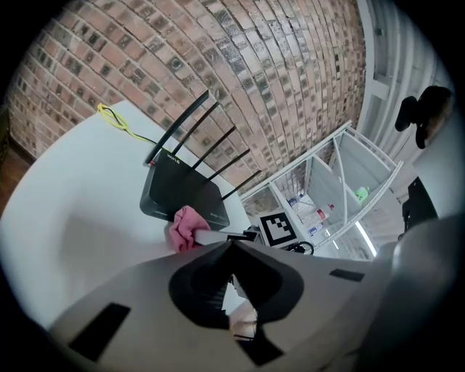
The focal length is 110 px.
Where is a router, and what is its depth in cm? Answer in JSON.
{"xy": [175, 185], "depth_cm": 22.6}
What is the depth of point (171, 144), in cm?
39.8
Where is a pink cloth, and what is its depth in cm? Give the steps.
Pixel: (187, 220)
Endpoints: (173, 243), (201, 215)
Span in the image = √((201 − 173)² + (243 − 215)²) = 40 px
True span ≈ 7.4 cm
Distance from the camera = focal length × true span ÷ span in the image = 110 × 7.4 ÷ 40 = 20.4 cm
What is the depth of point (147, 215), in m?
0.172
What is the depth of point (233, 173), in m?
0.743
